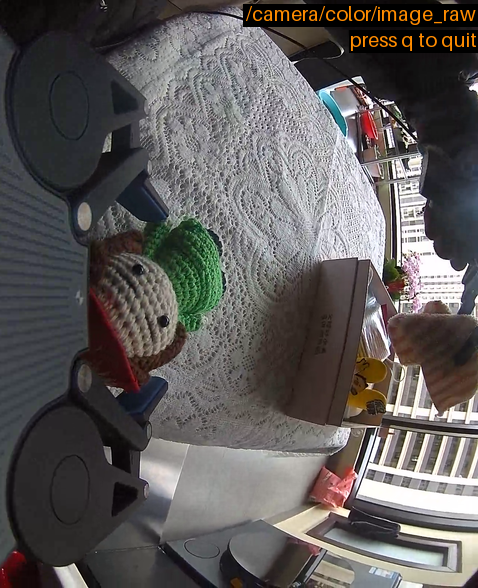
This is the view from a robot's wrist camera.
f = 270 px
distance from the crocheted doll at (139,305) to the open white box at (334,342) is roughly 240mm
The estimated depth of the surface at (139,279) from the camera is 105mm.
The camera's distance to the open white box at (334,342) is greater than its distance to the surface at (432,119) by 131mm.
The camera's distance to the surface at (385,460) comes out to 1447mm.
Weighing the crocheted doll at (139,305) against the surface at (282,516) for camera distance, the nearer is the crocheted doll at (139,305).
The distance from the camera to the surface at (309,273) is 319mm.
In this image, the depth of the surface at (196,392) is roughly 204mm.
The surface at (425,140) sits 167mm from the camera.
